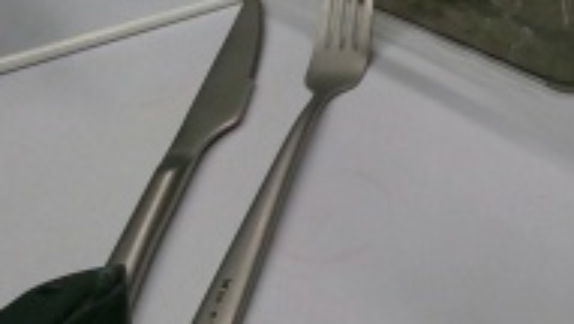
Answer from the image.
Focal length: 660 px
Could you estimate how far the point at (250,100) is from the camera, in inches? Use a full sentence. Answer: From the viewpoint of this photo, the point at (250,100) is 10.2 inches away.
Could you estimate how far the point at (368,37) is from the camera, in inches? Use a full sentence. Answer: From the viewpoint of this photo, the point at (368,37) is 10.5 inches away.
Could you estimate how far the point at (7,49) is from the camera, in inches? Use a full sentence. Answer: From the viewpoint of this photo, the point at (7,49) is 13.1 inches away.
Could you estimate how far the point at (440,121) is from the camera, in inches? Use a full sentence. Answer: From the viewpoint of this photo, the point at (440,121) is 8.9 inches away.
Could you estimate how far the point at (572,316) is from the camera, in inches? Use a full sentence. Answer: From the viewpoint of this photo, the point at (572,316) is 6.1 inches away.
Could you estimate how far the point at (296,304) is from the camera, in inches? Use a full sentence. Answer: From the viewpoint of this photo, the point at (296,304) is 7.0 inches away.
